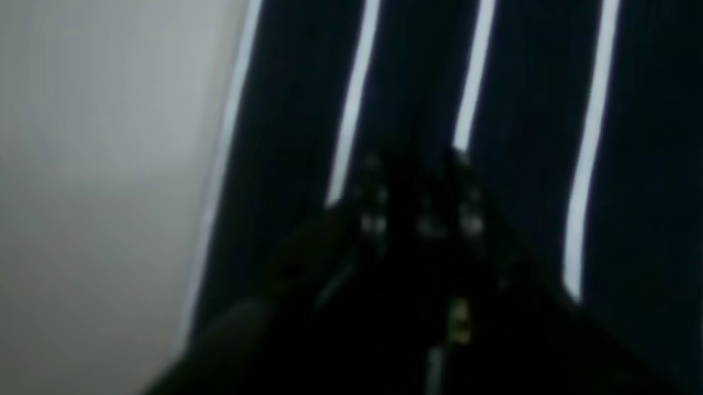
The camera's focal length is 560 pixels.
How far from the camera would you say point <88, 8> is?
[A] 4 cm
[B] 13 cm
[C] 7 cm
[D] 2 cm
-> B
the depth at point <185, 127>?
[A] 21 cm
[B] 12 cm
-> B
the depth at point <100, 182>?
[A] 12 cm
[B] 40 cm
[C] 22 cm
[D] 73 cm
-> A
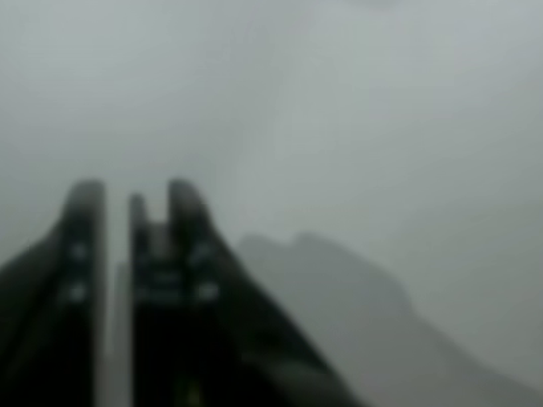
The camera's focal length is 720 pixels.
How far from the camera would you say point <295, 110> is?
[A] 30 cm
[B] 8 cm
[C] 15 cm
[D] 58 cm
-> C
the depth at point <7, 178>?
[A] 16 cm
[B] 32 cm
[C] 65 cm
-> A
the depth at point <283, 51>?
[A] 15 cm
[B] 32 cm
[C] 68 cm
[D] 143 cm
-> A
